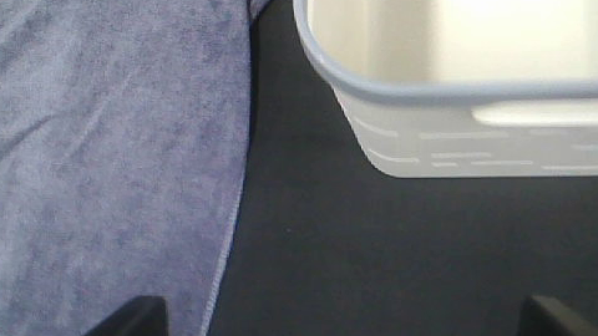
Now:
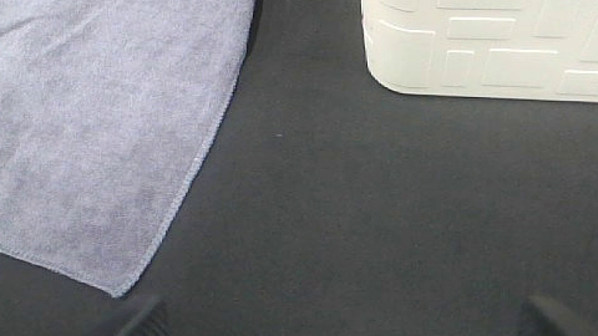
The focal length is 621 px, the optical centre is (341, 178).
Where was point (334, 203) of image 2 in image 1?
[344, 297]
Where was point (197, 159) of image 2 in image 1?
[221, 260]
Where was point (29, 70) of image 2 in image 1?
[59, 176]
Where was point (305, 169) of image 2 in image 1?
[317, 264]
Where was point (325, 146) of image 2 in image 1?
[332, 238]
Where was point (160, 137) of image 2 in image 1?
[187, 239]
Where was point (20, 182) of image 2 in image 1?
[78, 293]
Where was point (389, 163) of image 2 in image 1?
[389, 253]
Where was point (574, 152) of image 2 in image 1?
[554, 229]
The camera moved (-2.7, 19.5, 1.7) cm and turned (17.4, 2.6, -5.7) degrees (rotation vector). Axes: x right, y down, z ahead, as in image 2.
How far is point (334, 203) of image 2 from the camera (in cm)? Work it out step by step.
In image 1: (344, 297)
Lens distortion: small
With the camera's turn undone = (344, 297) rotated by (-17.4, -2.6, 5.7) degrees = (291, 510)
Shift in y = 510 − 203 = 307 px
Pixels from centre = 510 − 178 = 332 px
Depth = (focal length × move down − pixels from centre × move ahead) / shift = (621 × 19.5 − 332 × 1.7) / 307 = (12109.5 − 564.4) / 307 = 11545.1 / 307 = 37.6 cm
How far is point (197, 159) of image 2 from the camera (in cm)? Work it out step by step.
In image 1: (221, 260)
Lens distortion: small
With the camera's turn undone = (221, 260) rotated by (-17.4, -2.6, 5.7) degrees = (161, 453)
Shift in y = 453 − 159 = 294 px
Pixels from centre = 453 − 178 = 275 px
Depth = (focal length × move down − pixels from centre × move ahead) / shift = (621 × 19.5 − 275 × 1.7) / 294 = (12109.5 − 467.5) / 294 = 11642 / 294 = 39.6 cm
